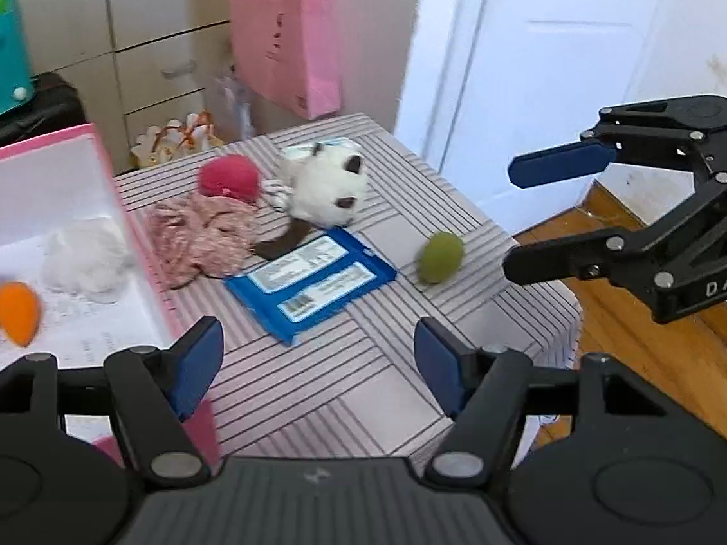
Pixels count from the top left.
What's the distance to the pink knit cloth near <199, 235> from the camera position, in mm? Roughly is fine. Number only.
Answer:
412
Give me the width of the green ball near <440, 256>, please. I need it in mm. Roughly is fine. Number only.
Answer:
39
Need depth of the orange toy near <17, 313> from the camera. I need it in mm. Roughly is fine. Number only.
Answer:
327
